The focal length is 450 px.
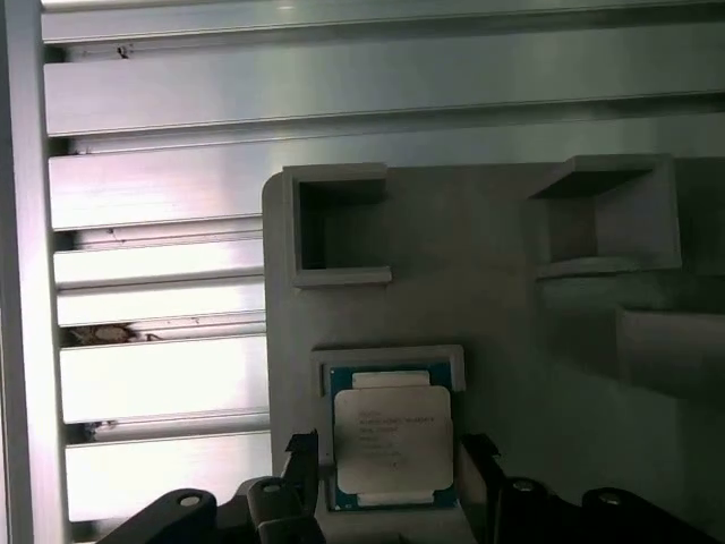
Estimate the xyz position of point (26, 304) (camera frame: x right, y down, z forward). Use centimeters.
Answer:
(-13.9, 1.1, 18.3)

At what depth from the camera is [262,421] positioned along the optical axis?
0.604ft

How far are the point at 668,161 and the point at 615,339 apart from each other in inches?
2.87

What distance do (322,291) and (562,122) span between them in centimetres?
12.4

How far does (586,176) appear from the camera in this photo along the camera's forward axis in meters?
0.152

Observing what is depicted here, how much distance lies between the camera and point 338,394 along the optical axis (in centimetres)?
16.4

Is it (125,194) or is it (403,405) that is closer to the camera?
(403,405)

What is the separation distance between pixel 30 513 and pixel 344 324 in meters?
0.151

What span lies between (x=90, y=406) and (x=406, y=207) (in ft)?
0.503

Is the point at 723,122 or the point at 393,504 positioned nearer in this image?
the point at 393,504

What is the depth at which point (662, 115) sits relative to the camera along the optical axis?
0.192 meters

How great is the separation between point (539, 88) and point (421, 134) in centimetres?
5.4

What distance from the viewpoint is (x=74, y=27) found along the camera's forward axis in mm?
188

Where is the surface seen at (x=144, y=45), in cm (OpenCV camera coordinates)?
(-9.3, -9.9, 18.9)

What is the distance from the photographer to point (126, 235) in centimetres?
18.7

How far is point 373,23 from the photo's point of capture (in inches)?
7.49

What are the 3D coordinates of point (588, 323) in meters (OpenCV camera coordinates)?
(0.092, 0.019, 0.180)

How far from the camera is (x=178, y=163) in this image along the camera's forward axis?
0.612ft

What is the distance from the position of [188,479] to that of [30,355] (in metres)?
0.083

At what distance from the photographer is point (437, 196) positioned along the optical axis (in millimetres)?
181
